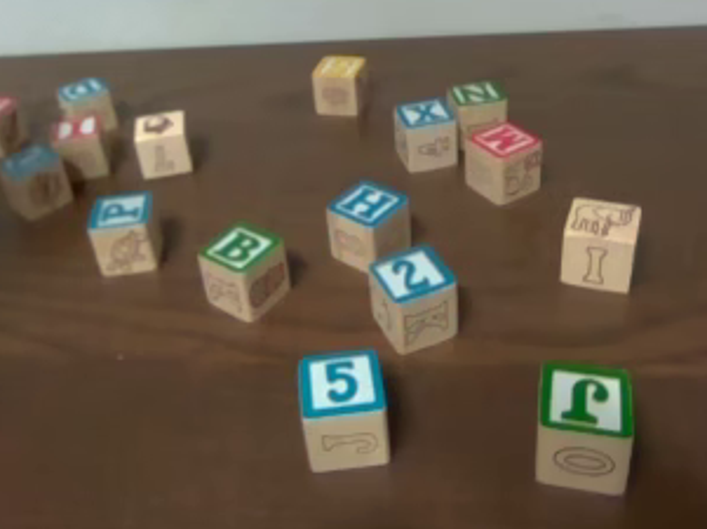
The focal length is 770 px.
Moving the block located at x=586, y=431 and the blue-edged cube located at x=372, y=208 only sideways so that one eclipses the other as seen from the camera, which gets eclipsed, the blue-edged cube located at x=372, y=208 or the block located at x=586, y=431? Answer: the blue-edged cube
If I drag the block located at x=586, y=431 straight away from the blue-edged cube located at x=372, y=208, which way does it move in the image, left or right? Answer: right
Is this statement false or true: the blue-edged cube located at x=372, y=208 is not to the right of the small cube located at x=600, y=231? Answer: true
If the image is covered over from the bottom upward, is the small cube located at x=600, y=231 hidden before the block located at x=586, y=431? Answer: no
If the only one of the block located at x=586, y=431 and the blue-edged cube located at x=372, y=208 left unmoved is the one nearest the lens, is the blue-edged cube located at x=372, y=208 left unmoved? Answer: no
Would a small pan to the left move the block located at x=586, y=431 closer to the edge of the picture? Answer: yes
